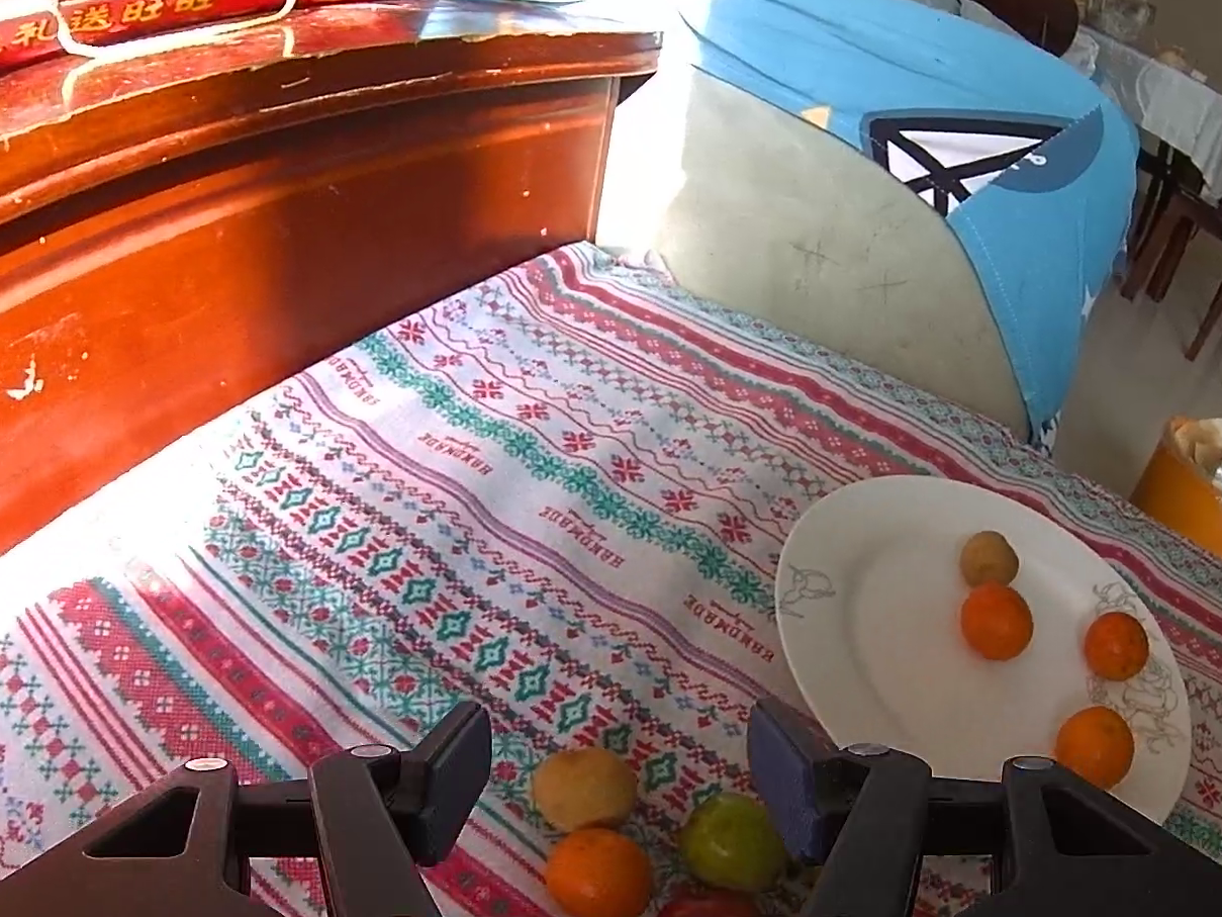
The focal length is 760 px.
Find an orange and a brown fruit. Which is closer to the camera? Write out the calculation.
Orange: pixel (600, 880), depth ≈ 18.3 cm
Brown fruit: pixel (578, 789), depth ≈ 20.3 cm
Comparison: 18.3 < 20.3
Answer: orange
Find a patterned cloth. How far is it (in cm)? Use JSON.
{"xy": [533, 500], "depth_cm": 31.1}
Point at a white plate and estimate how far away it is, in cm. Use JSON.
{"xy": [870, 583], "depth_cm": 30.2}
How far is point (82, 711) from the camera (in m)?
0.201
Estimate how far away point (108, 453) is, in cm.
25.8
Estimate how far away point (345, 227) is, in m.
0.309
